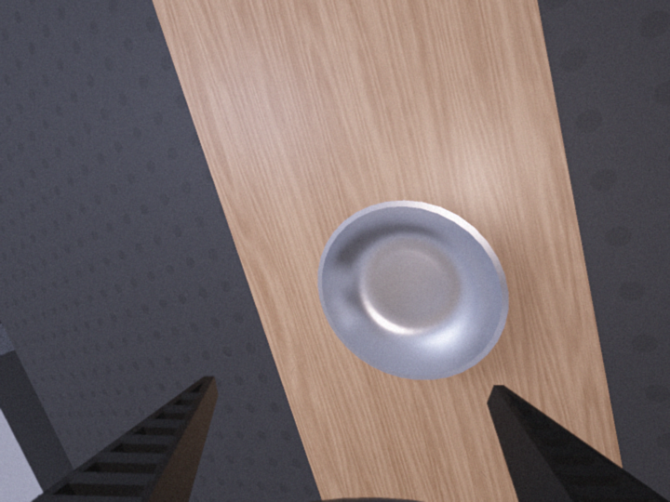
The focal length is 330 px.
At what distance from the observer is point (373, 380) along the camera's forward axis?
9.50 inches

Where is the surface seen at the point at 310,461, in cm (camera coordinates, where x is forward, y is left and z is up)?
(29.0, 2.1, -18.3)

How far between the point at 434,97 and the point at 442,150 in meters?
0.028

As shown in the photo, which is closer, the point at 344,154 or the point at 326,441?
the point at 344,154

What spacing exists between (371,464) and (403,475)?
25mm

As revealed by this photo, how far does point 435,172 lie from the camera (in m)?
0.188

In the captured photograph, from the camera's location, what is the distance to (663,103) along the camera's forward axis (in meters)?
0.144

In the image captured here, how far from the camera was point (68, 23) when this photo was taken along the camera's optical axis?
0.276 metres

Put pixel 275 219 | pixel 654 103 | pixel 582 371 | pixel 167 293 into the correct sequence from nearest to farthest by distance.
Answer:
1. pixel 654 103
2. pixel 582 371
3. pixel 275 219
4. pixel 167 293

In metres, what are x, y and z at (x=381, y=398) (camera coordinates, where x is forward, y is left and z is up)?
(0.243, -0.033, -0.107)

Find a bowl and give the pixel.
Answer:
[412, 290]

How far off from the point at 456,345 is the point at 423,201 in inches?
3.41

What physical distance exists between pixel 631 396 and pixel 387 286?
0.140 metres

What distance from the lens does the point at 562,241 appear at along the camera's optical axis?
0.171m

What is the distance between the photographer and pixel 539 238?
175 millimetres

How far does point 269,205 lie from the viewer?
9.43 inches

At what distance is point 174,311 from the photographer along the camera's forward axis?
31.5 cm

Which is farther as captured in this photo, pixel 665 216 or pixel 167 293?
pixel 167 293
